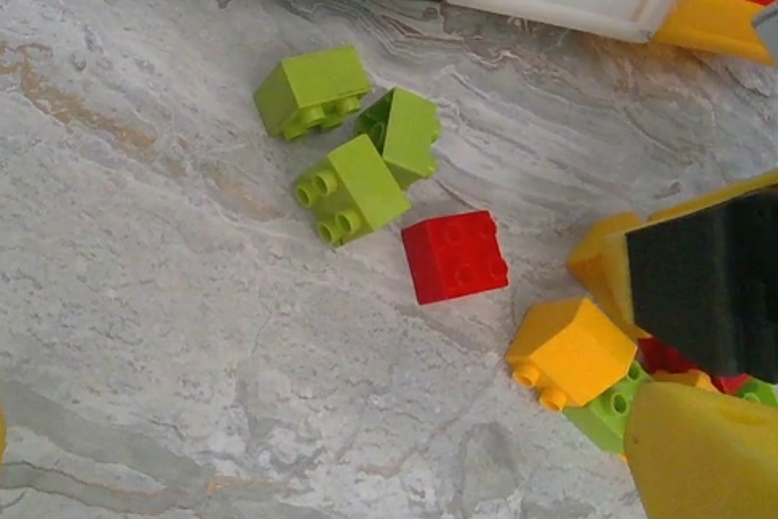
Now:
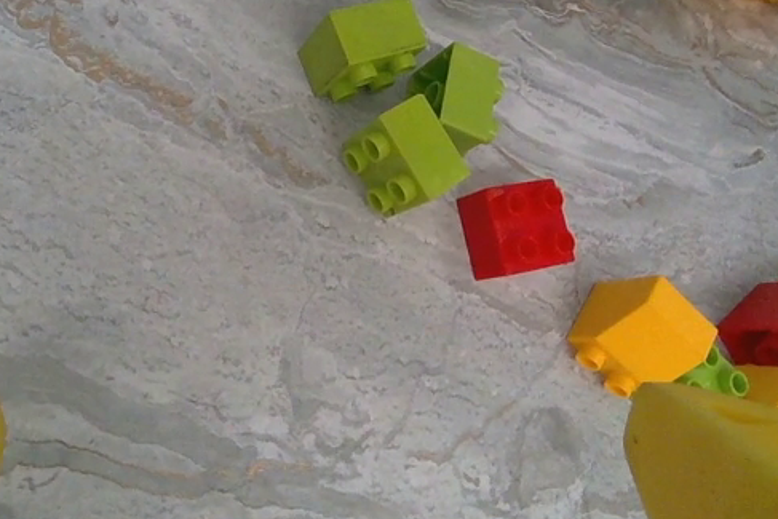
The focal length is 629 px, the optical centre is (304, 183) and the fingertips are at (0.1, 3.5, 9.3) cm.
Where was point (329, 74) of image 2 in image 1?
[282, 115]
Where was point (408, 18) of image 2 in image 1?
[353, 65]
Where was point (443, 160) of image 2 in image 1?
[385, 194]
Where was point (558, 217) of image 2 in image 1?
[492, 246]
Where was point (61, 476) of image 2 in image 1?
[27, 496]
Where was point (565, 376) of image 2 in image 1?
[503, 393]
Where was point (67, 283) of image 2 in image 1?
[35, 312]
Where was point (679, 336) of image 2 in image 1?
[604, 352]
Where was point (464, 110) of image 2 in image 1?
[404, 149]
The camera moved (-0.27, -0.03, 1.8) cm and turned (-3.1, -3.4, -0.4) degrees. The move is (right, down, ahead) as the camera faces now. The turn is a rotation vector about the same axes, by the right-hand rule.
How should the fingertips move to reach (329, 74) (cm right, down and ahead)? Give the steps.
In image 1: (282, 115)
Lens distortion: small
Without the rotation = (282, 115) rotated by (3.1, 3.4, 0.4) degrees = (320, 80)
Disparity in x = 320 - 329 = -9 px, too small to triangulate
Depth by eye ≈ 21.3 cm
Right of the camera = (x - centre x) × depth / focal length = (329 - 304) × 21.3 / 629 = 0.8 cm
Down from the camera = (y - centre y) × depth / focal length = (74 - 183) × 21.3 / 629 = -3.7 cm
From the fingertips = (right, down, depth) - fingertips = (0.8, -3.7, 21.3) - (0.1, 3.5, 9.3) = (0.7, -7.2, 12.0) cm
Between the fingers? no
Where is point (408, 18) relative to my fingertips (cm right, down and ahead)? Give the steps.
In image 1: (353, 65)
Lens distortion: small
Without the rotation = (353, 65) rotated by (3.1, 3.4, 0.4) degrees = (393, 29)
Disparity in x = 393 - 408 = -15 px
Pixels from centre = 393 - 304 = 89 px
Depth = (focal length × move right - pixels from centre × move ahead) / disparity = (629 × (-0.27) - 89 × 1.8) / (-15) = (-169.83 - 160.2) / (-15) = -330.03 / (-15) = 22.0 cm
Right of the camera = (x - centre x) × depth / focal length = (408 - 304) × 22.0 / 629 = 3.6 cm
Down from the camera = (y - centre y) × depth / focal length = (18 - 183) × 22.0 / 629 = -5.8 cm
From the fingertips = (right, down, depth) - fingertips = (3.6, -5.8, 22.0) - (0.1, 3.5, 9.3) = (3.5, -9.3, 12.7) cm
Between the fingers? no
